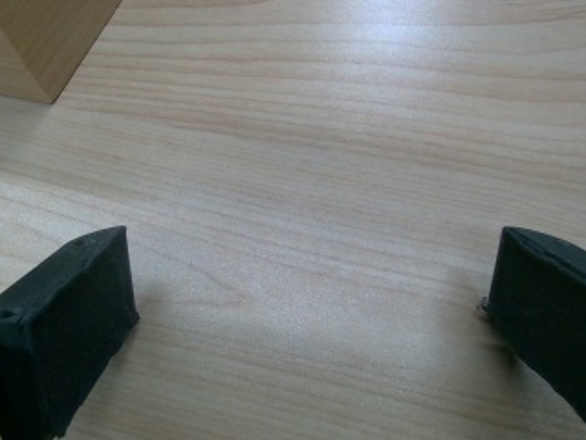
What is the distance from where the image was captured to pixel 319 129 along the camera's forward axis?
0.413ft

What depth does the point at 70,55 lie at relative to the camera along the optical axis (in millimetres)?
131

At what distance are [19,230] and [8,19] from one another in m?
0.057

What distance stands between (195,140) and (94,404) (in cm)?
7.6

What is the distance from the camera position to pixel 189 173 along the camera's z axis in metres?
0.117

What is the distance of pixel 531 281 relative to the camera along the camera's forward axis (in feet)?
0.246

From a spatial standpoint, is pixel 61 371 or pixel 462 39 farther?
pixel 462 39

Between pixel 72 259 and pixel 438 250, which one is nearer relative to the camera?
pixel 72 259

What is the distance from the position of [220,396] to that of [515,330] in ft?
0.210

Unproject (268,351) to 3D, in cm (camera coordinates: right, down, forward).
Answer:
(-0.6, 3.1, 9.4)

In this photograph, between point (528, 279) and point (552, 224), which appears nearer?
point (528, 279)

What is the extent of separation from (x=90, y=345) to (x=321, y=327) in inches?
2.03

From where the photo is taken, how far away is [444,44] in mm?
146

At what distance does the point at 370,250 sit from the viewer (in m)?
0.108

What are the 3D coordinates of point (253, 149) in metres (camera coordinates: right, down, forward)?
(-0.012, -0.022, 0.122)

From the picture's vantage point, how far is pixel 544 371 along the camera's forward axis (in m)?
0.074

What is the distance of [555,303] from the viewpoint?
0.070 meters

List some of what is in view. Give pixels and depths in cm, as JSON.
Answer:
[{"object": "box", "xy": [28, 46], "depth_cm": 11.2}]
